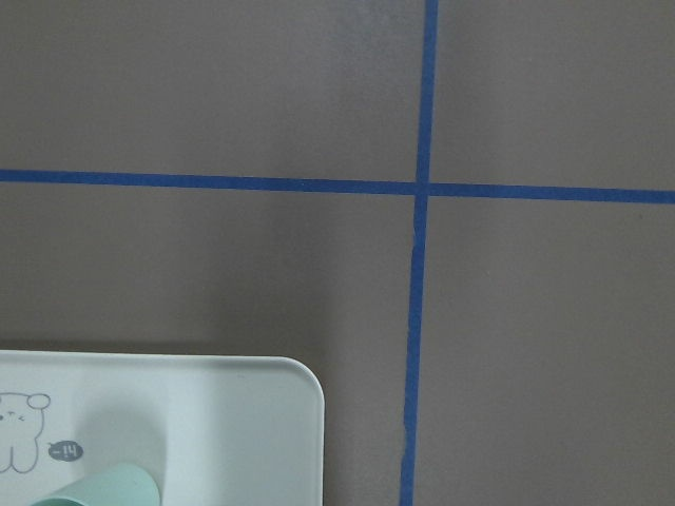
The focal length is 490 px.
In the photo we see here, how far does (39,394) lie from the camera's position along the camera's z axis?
0.39 m

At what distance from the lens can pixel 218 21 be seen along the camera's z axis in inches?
15.39

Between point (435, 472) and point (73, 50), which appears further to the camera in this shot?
point (73, 50)

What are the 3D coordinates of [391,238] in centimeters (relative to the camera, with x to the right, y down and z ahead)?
(4.2, -1.0, 37.7)

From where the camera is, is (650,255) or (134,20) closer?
(650,255)

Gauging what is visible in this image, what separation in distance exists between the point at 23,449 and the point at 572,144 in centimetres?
49.1

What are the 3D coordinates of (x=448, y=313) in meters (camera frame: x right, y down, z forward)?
(0.085, 0.048, 0.373)

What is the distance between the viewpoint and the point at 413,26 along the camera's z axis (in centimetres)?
38.2

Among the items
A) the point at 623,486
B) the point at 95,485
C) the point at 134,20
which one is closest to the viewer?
the point at 95,485

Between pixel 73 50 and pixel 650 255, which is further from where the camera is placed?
pixel 73 50

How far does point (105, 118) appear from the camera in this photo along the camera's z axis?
393 mm

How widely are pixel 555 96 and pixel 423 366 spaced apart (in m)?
0.23

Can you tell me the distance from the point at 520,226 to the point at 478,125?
8.4 cm

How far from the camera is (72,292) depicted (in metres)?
0.39

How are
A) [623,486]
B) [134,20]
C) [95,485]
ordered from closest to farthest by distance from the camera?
[95,485], [623,486], [134,20]

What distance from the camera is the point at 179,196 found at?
1.271 ft

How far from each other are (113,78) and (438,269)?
302mm

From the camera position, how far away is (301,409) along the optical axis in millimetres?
373

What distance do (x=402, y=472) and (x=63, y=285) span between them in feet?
1.00

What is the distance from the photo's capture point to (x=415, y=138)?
378 millimetres

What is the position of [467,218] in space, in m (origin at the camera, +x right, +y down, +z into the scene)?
(0.100, -0.025, 0.374)

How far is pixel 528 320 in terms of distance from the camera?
0.37 meters

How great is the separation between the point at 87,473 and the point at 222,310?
167mm
